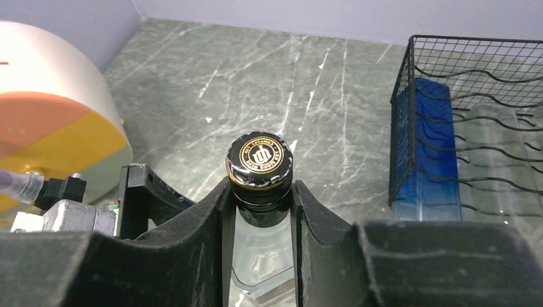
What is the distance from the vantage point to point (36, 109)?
31.7cm

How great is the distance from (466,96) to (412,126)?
22.8 centimetres

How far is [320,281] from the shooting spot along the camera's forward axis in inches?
2.33

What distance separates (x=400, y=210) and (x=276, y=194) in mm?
314

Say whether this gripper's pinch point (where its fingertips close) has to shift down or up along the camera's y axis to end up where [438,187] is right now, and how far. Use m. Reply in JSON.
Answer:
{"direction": "down", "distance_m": 0.026}

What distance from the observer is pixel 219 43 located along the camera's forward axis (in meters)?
0.650

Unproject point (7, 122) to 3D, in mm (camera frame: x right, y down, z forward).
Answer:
(-304, -34, 310)

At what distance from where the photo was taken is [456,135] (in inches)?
17.66

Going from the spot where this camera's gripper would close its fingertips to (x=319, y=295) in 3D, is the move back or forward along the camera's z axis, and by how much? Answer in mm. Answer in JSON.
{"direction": "back", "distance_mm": 87}

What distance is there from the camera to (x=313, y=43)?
0.606 metres

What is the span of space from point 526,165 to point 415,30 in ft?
0.995

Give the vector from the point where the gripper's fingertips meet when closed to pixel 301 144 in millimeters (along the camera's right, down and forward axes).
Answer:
(49, -33, 339)

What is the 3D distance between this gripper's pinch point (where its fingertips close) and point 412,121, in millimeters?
250

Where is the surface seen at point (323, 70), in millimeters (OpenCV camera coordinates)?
(96, -166, 564)

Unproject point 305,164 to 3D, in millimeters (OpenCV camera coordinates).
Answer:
(48, 20, 469)

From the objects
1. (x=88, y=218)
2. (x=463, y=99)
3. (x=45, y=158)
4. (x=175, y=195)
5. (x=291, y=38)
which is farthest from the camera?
(x=291, y=38)

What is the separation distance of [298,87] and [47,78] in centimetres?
39.0

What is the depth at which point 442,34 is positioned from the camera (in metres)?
0.525

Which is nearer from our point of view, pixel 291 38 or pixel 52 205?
pixel 52 205

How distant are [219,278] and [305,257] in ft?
0.124

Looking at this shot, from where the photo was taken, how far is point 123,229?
0.175 meters

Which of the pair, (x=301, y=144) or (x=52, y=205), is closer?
(x=52, y=205)

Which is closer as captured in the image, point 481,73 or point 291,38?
point 481,73

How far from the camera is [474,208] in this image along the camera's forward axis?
0.395m

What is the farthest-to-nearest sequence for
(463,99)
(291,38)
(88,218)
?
1. (291,38)
2. (463,99)
3. (88,218)

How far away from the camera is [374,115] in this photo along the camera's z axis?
49.6cm

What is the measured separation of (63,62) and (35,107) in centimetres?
9.9
